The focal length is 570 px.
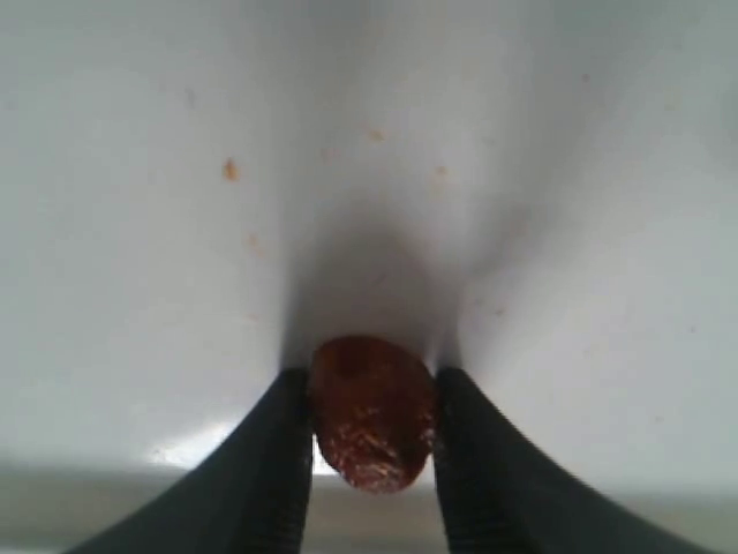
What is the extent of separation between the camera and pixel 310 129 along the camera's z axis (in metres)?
0.10

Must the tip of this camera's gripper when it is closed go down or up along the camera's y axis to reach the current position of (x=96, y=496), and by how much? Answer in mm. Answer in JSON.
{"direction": "down", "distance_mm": 20}

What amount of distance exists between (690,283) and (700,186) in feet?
0.07

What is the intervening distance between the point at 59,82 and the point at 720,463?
0.16m

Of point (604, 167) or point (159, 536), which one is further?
point (604, 167)

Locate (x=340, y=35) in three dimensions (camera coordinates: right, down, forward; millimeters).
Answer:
(-4, -36, 95)

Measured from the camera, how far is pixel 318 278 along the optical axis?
0.366 ft

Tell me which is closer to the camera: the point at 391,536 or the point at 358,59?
the point at 358,59

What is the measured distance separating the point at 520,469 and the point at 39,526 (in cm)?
11.0

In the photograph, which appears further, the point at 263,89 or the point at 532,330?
the point at 532,330

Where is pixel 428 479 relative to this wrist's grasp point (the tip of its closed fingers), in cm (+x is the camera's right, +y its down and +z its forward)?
(1.3, 1.8, 1.2)

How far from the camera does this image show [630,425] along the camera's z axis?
12.9 cm

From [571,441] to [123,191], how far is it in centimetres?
10.8

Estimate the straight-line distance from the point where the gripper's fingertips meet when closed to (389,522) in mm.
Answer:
32

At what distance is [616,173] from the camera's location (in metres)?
0.11

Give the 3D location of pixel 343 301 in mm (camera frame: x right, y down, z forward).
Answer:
(-5, 9, 114)

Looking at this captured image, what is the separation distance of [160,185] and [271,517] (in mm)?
59

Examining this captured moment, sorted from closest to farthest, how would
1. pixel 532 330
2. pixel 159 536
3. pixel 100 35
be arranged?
pixel 159 536 < pixel 100 35 < pixel 532 330

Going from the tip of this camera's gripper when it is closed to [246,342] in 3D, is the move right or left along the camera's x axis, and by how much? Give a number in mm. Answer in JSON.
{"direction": "left", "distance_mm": 26}

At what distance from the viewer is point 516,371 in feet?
0.40

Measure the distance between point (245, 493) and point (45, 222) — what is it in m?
0.06

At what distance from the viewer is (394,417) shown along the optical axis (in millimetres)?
103

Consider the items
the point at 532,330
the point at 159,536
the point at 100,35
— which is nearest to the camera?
the point at 159,536

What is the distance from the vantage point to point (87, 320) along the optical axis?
0.11 metres

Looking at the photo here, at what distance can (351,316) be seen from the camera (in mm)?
115

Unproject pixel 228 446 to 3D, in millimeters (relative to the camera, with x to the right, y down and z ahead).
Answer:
(-21, 29, 86)

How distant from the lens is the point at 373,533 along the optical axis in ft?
0.44
